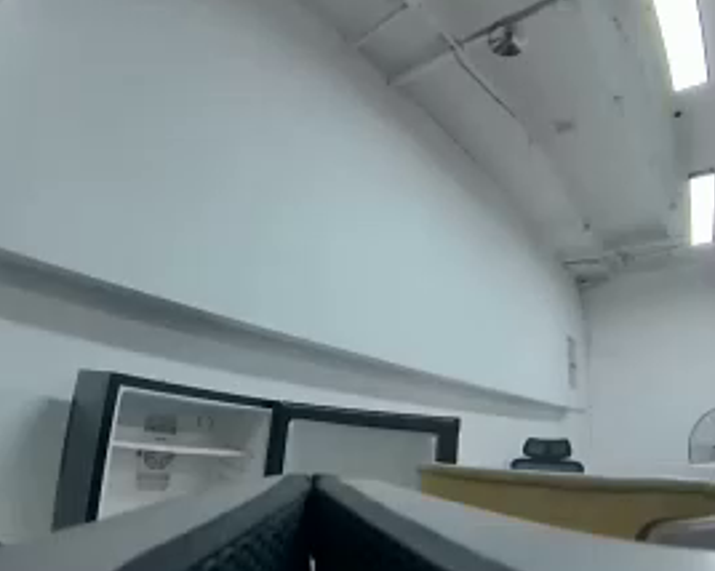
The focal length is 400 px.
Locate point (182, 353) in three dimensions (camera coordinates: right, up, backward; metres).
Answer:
(-0.566, -0.226, -1.222)

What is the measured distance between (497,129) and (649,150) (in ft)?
4.645

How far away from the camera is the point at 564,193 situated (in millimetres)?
3114

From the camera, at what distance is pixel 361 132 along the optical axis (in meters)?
1.906

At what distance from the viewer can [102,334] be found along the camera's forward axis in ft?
3.404

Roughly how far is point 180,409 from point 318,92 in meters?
1.462

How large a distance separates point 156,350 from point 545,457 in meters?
2.638

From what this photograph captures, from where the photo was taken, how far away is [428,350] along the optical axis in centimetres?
200.4

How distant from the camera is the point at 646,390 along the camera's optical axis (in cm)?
389.0

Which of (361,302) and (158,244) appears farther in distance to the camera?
(361,302)

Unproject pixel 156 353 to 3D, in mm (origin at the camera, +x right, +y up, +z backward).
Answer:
(-628, -218, -1153)

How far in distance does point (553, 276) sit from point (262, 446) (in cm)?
368.8

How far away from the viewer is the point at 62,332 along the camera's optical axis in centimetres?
95.0

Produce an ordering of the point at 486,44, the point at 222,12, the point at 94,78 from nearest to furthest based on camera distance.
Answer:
the point at 94,78
the point at 222,12
the point at 486,44

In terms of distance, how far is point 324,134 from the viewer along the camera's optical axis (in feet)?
5.560

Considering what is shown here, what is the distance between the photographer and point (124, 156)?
102.2 centimetres

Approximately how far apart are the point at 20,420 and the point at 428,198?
2115 millimetres

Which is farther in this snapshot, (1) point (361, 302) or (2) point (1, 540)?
(1) point (361, 302)

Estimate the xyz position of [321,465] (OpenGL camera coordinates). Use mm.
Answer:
(-73, -401, -847)

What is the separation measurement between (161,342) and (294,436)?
0.584m

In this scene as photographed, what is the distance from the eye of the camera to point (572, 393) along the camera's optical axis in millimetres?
3855

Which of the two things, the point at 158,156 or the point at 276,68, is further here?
the point at 276,68

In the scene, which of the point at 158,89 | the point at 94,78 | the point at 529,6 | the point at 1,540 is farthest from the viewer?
the point at 529,6
